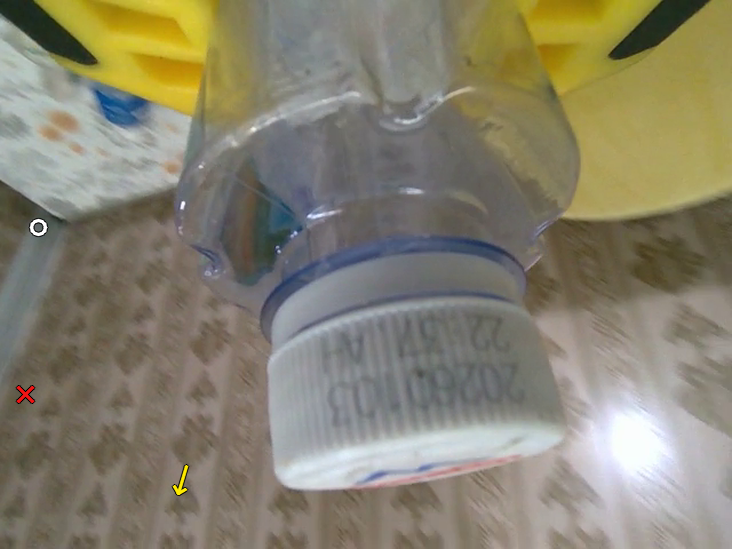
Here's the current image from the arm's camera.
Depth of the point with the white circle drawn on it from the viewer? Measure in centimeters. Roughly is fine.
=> 87 centimeters
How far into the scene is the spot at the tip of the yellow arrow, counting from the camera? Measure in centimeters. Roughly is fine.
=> 53 centimeters
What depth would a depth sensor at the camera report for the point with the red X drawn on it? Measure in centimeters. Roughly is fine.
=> 71 centimeters
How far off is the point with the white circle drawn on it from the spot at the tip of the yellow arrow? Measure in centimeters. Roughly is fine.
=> 65 centimeters
